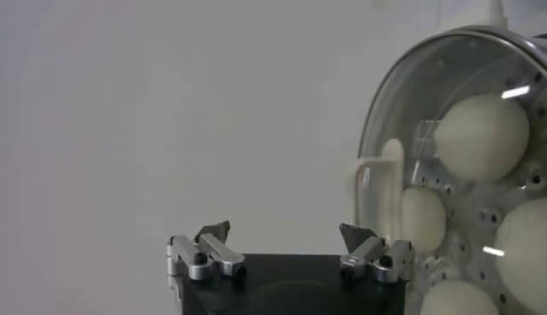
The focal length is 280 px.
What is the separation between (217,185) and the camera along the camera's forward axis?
1.830ft

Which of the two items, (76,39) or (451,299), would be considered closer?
(451,299)

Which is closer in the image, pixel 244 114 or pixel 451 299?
pixel 451 299

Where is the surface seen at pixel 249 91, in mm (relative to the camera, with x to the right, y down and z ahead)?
(-51, -134, 560)

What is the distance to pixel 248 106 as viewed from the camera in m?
0.56

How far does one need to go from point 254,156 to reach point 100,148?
0.30 meters

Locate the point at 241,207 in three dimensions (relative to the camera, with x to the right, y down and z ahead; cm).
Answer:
(-6.6, 9.8, 56.1)

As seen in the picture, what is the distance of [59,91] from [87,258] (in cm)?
32.5

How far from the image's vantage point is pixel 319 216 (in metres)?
0.57

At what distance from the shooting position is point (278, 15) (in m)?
0.56

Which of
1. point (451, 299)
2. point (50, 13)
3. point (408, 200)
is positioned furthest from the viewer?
point (50, 13)

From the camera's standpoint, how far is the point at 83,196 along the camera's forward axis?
0.54m

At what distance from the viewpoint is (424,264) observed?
33.9cm

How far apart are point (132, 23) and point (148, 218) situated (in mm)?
378

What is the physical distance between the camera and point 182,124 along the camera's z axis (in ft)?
1.81

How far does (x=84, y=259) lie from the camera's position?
54.0 cm

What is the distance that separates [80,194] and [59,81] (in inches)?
8.55

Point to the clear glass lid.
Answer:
(402,86)
